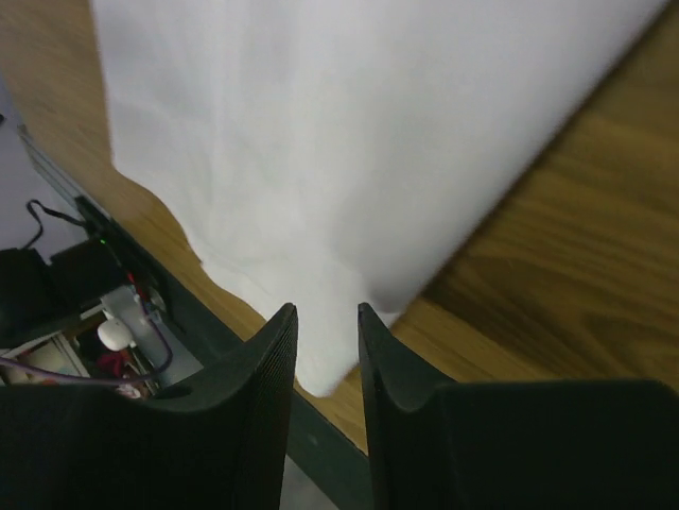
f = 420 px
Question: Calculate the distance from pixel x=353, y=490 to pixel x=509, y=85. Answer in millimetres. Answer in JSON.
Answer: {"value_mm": 306}

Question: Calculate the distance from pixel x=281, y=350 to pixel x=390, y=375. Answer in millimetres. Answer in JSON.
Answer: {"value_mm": 35}

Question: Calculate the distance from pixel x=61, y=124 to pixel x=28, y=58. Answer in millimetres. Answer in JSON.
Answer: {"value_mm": 58}

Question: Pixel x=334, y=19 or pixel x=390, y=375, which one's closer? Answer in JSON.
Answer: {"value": "pixel x=390, y=375"}

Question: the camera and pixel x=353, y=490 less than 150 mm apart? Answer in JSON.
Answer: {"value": false}

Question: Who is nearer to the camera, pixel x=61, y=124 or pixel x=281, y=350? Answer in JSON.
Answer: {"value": "pixel x=281, y=350"}

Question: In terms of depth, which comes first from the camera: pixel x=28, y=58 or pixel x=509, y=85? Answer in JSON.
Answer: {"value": "pixel x=509, y=85"}

